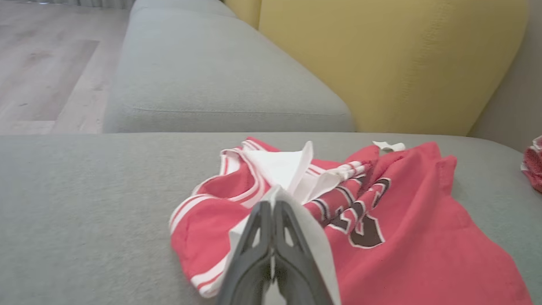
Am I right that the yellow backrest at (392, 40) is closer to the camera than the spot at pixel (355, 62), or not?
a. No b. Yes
b.
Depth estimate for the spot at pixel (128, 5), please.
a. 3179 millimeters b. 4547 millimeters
a.
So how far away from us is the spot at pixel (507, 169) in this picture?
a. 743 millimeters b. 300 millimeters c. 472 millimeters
c.
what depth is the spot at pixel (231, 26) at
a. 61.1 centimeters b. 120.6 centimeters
b.
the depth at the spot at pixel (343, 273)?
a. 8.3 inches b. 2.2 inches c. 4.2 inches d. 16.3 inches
a.
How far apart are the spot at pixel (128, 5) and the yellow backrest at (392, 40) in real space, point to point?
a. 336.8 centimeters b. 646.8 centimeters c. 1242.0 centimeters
a.
